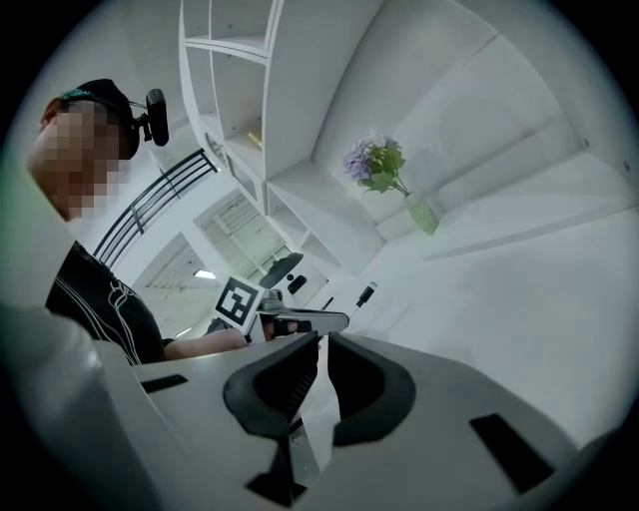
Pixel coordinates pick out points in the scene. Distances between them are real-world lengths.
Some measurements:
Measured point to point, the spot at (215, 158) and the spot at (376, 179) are 103 centimeters apart.
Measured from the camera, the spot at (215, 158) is 75 centimeters away.
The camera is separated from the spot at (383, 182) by 32 centimeters.
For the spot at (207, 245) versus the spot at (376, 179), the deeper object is the spot at (207, 245).
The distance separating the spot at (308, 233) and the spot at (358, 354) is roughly 57 centimeters.
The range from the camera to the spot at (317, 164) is 62 centimeters.
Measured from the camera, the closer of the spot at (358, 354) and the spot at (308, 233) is the spot at (358, 354).
